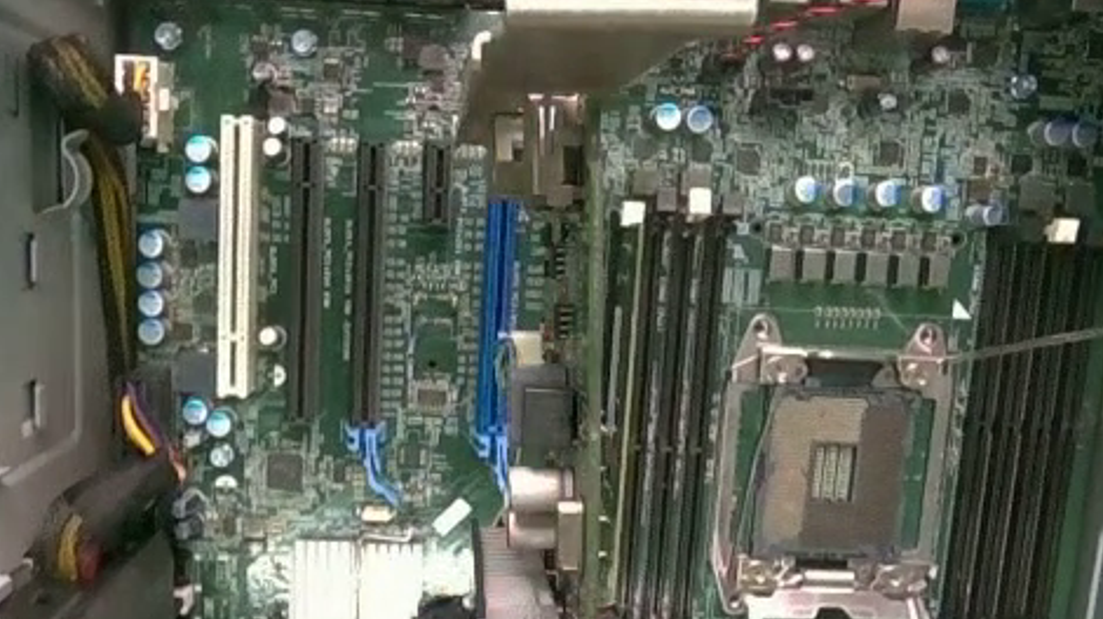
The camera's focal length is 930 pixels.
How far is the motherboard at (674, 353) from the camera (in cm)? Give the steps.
True size ≈ 31.6 cm
Edge pixels: (142, 323), (1100, 378)
Apparent size = sqrt((1100 - 142)^2 + (378 - 323)^2) = 960 px
Depth = focal length * true size / apparent size = 930 * 31.6 / 960 = 30.6 cm
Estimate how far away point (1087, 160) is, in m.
0.298
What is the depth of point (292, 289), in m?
0.292
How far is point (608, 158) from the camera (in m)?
0.293
